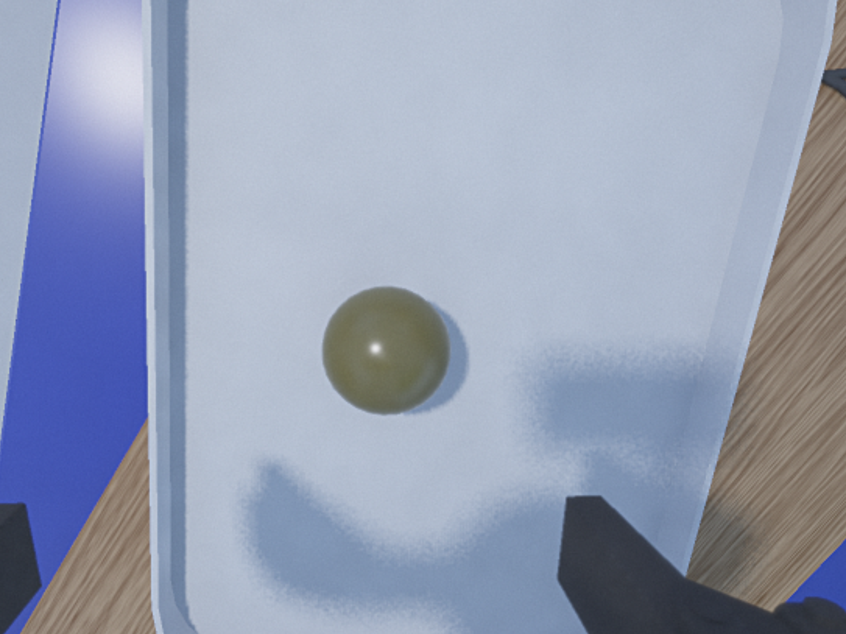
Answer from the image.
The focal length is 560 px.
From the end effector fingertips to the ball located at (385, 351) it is 7.0cm.
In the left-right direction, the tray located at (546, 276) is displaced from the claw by 8.2cm to the right.
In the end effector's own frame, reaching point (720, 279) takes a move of 14.7cm to the right, 3.8cm up and 10.8cm forward.
